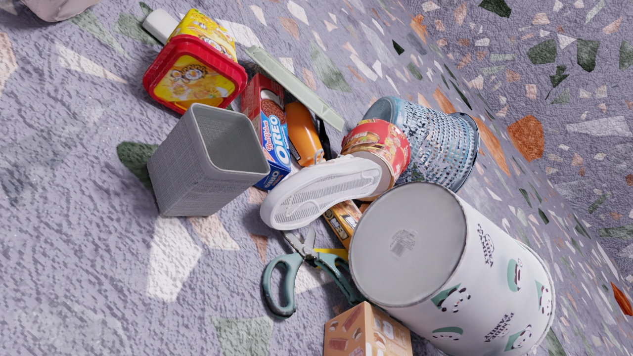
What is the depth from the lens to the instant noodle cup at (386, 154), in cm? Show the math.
Edge pixels: (373, 118), (373, 200)
True size across the line of sight ≈ 15.5 cm
Apparent size = 200 − 118 = 82 px
Focal length ≈ 450 px
Distance from the camera = focal length × true size ÷ apparent size = 450 × 15.5 ÷ 82 = 85.1 cm
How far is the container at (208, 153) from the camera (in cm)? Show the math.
Edge pixels: (146, 167), (269, 167)
True size across the line of sight ≈ 14.5 cm
Apparent size = 269 − 146 = 123 px
Distance from the camera = focal length × true size ÷ apparent size = 450 × 14.5 ÷ 123 = 53.0 cm
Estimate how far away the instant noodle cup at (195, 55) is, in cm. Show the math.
Edge pixels: (191, 8), (190, 105)
True size across the line of sight ≈ 13.7 cm
Apparent size = √((191 − 190)² + (105 − 8)²) = 97 px
Distance from the camera = focal length × true size ÷ apparent size = 450 × 13.7 ÷ 97 = 63.6 cm
